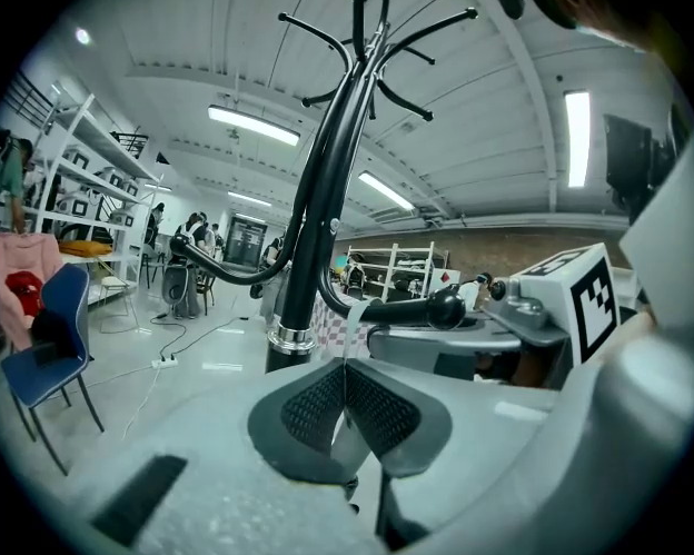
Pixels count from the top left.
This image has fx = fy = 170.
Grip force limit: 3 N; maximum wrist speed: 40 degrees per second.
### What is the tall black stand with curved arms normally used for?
It is normally used for hanging up coats, hats and bags.

### Please tell me whether the spot at pixel column 392, row 289 or the spot at pixel column 238, row 375 is farther from the camera.
the spot at pixel column 392, row 289

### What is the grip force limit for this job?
The grip force limit is 3 N.

### How far does the camera sit from the ball-tipped hook at pixel column 443, row 310? A rough figure will do. Say it as you would aloud.
eight centimetres

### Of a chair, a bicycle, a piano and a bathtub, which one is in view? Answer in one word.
Chair

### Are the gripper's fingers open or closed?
The fingers look closed or nearly closed, with their tips together.

